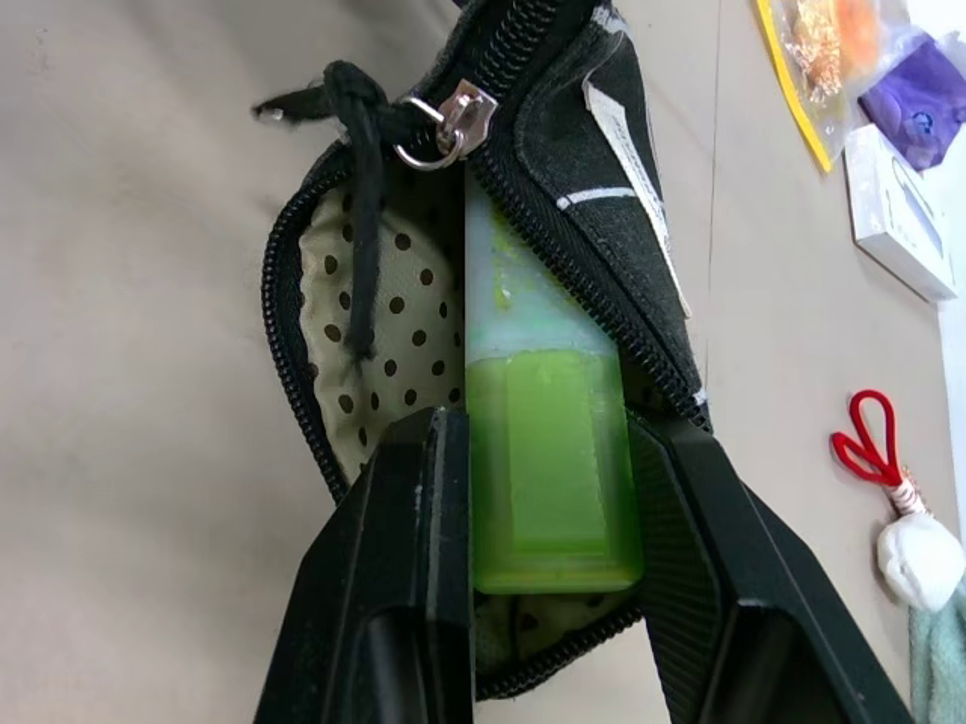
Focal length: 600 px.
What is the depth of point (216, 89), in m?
0.165
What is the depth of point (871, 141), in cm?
47.5
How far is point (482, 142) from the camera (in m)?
0.094
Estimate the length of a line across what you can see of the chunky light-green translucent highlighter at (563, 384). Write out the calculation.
True size ≈ 2.4 cm
Opposite edges: (467, 388), (621, 382)
Apparent size = √((621 − 467)² + (388 − 382)²) = 154 px
